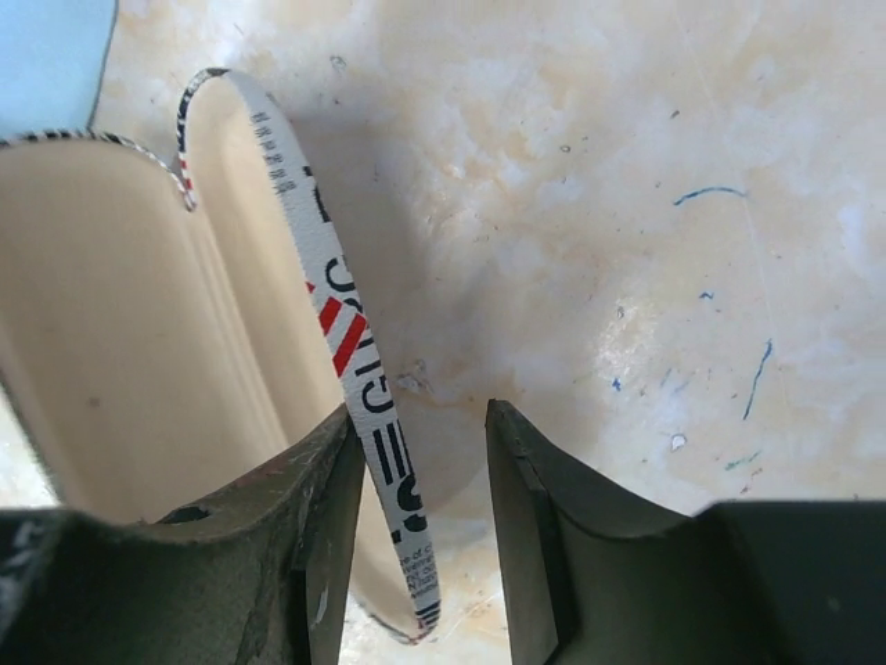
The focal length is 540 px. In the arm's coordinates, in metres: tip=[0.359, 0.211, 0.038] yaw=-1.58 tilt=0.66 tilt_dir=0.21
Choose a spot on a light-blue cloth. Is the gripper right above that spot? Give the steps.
Light-blue cloth: pixel (53, 40)
Where the gripper would land: (429, 410)
Offset right in the image ≈ -0.121 m
Offset up in the image ≈ 0.103 m
Image right, in the arm's axes = (cos(yaw), sin(yaw)) = (cos(-1.58), sin(-1.58)) = (-0.009, -1.000)
Image up, in the arm's axes = (-sin(yaw), cos(yaw)) = (1.000, -0.009)
Move = offset right * image right + offset up * image up = -0.121 * (-0.009, -1.000) + 0.103 * (1.000, -0.009) = (0.104, 0.120) m
Goal = tip + move = (0.359, 0.211) + (0.104, 0.120) = (0.463, 0.331) m
Length of the move = sqrt(0.104^2 + 0.120^2) = 0.159 m
Lined up (within 0.02 m)? 0.159 >= 0.02, so no
